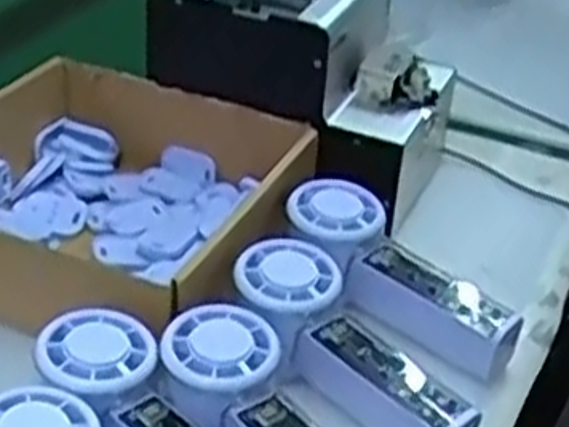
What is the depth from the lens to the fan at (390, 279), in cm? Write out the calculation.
Edges: (292, 191), (505, 367)
True size parallel to the image plane ≈ 16.2 cm
Size in pixels = √((505 − 292)² + (367 − 191)²) = 276 px
Focal length ≈ 1070 px
Distance = focal length × true size / size in pixels = 1070 × 16.2 / 276 = 62.8 cm
